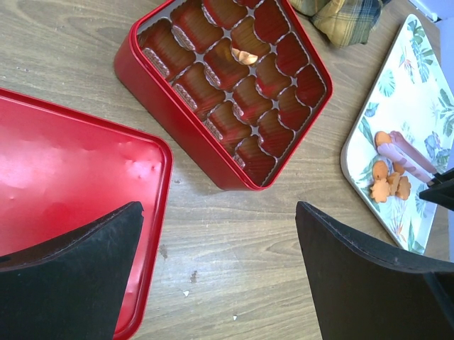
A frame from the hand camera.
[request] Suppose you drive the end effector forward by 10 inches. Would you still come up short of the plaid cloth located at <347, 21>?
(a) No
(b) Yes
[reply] (b) Yes
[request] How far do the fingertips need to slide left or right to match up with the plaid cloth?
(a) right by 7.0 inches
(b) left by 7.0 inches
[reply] (a) right by 7.0 inches
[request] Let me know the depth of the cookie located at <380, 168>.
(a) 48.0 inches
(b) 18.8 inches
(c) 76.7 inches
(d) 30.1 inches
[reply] (b) 18.8 inches
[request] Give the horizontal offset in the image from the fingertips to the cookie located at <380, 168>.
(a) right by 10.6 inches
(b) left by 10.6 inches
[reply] (a) right by 10.6 inches
